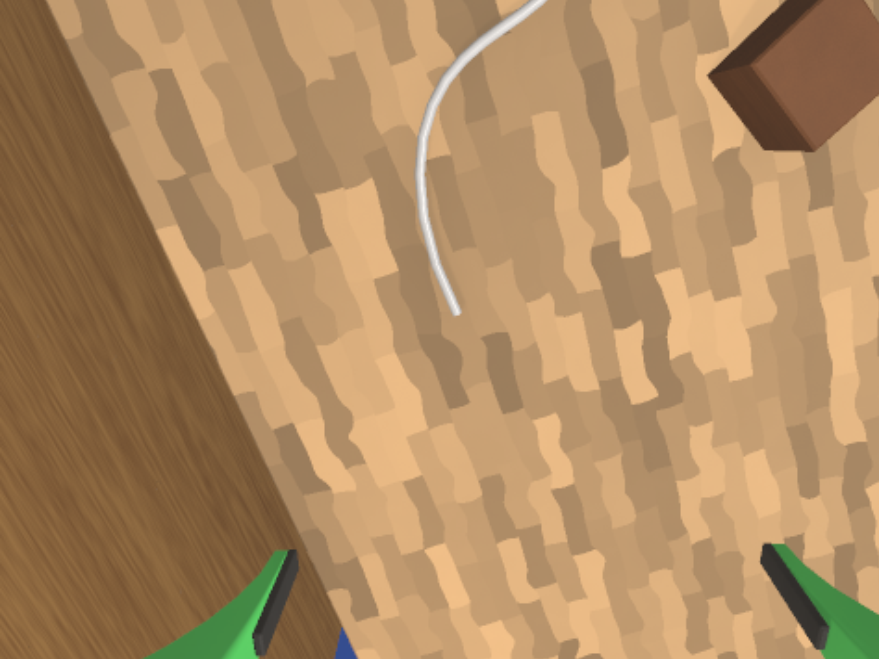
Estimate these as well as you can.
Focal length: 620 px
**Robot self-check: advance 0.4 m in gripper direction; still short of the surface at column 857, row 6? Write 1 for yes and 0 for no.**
0

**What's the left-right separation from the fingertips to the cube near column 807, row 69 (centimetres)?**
Right 15.4 cm

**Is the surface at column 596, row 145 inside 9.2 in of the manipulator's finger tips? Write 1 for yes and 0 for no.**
0

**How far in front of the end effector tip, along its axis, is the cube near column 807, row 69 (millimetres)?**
230 mm

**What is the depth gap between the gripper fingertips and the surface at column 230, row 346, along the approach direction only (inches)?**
10.6 in

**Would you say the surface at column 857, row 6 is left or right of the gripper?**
Right

